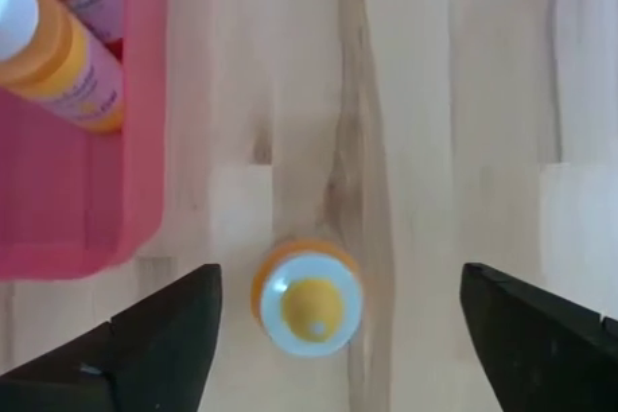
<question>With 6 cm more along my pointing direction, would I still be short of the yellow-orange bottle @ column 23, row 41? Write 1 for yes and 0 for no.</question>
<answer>0</answer>
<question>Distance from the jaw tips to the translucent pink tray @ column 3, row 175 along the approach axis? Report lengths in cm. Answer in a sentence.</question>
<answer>The forward distance from the fingertips along the gripper's pointing direction to the translucent pink tray @ column 3, row 175 is 10.1 cm.</answer>
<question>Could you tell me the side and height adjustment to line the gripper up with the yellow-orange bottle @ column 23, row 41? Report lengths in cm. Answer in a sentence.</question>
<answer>Centering the claw on the yellow-orange bottle @ column 23, row 41 means moving it 9.2 cm left and 5.9 cm up.</answer>
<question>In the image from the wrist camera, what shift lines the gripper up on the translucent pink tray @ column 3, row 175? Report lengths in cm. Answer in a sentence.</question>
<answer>Lining up the fingers on the translucent pink tray @ column 3, row 175 means moving them 15.5 cm left and 0.1 cm up.</answer>
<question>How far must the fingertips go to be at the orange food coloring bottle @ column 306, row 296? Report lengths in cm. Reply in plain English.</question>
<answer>Distance from the fingertips to the orange food coloring bottle @ column 306, row 296: 1.2 cm.</answer>
